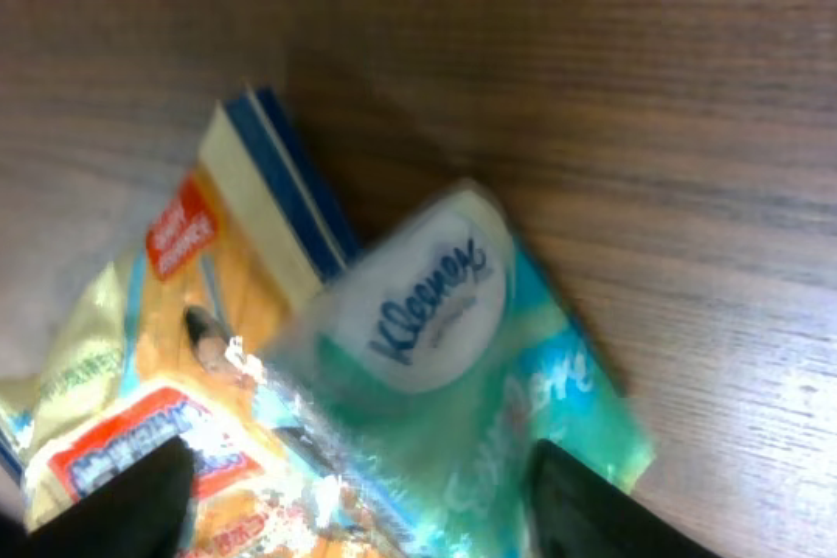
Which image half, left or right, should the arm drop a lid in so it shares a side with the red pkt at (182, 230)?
left
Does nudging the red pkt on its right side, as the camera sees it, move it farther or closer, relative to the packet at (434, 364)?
farther
